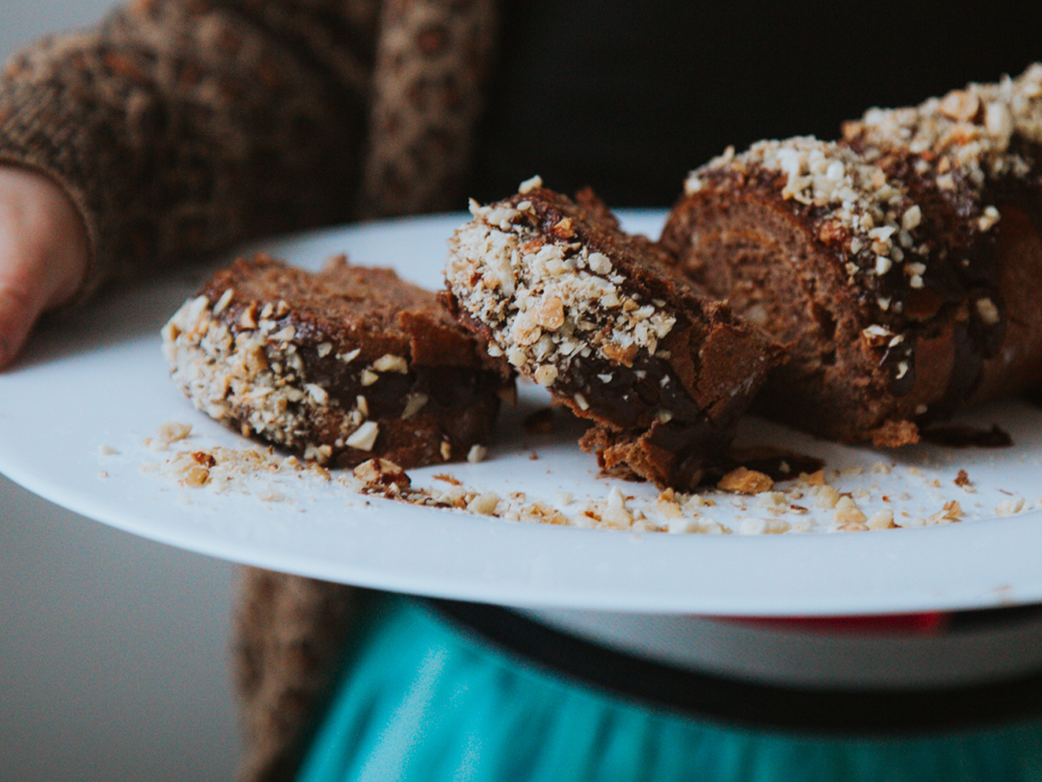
distance from pixel (826, 265) to the chocolate cake roll near (335, 365) is roughly 0.112 m
In the real scene, pixel (896, 190) and pixel (596, 306) are separated by 0.083 m, point to point.
The chocolate cake roll near (335, 365) appears at a camera distance of 0.345 m.
Measured from the camera, pixel (896, 190) is 0.358 m away.
From the lens, pixel (518, 482) is about 0.336 m away.
The camera is separated from pixel (596, 306) by 0.326 m.
